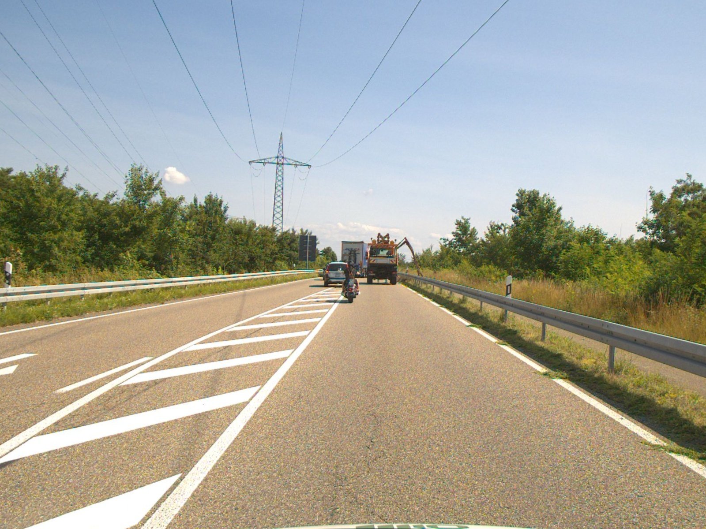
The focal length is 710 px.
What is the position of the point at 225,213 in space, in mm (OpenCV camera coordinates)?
(-11753, -4508, 66218)

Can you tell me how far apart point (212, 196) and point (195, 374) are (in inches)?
2271

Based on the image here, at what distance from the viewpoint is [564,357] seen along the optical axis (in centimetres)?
1133

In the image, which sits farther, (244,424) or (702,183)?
(702,183)

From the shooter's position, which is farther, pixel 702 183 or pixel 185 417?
pixel 702 183

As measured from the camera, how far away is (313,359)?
1139 centimetres

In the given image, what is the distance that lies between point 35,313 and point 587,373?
41.9 ft

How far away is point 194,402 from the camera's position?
25.5 feet

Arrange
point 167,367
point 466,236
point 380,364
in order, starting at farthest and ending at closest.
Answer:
1. point 466,236
2. point 380,364
3. point 167,367

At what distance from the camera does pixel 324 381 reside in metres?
9.31

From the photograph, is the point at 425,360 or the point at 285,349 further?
the point at 285,349

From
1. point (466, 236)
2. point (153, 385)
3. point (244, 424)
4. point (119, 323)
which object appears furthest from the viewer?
point (466, 236)

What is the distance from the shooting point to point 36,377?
9.13m

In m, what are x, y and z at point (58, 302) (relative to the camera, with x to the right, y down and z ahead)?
(-7.84, 0.97, 19.24)

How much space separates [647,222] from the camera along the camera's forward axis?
125 feet

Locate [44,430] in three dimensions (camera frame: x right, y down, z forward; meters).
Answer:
(-2.76, 1.42, 6.49)

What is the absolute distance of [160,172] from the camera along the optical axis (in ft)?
127

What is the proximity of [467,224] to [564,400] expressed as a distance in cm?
7062

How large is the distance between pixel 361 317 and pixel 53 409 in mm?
13378

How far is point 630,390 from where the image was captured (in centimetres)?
838

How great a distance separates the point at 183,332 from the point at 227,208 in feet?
170

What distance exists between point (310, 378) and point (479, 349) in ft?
14.8

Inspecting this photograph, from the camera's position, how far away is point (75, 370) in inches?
392
